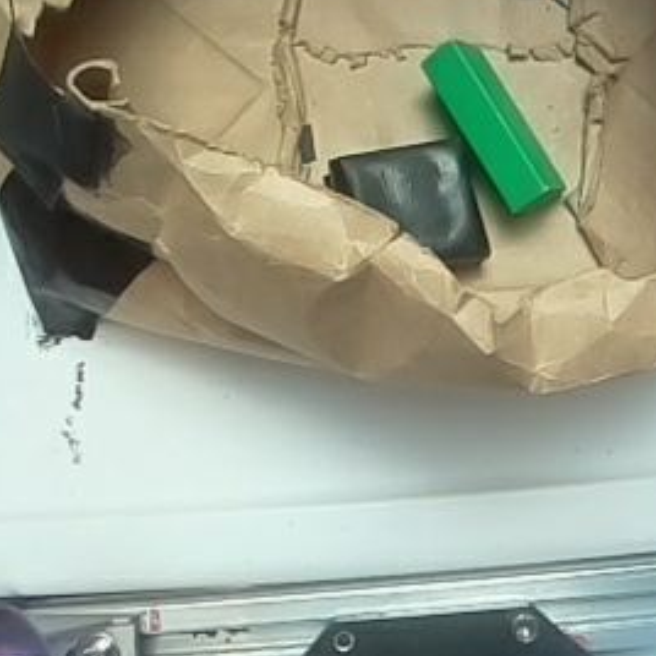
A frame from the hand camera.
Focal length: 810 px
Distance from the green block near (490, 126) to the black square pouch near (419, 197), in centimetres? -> Roughly 3 centimetres
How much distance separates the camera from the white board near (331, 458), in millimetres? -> Roughly 288 millimetres
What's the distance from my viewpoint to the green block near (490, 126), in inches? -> Roughly 11 inches
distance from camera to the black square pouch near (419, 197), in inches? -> Roughly 11 inches
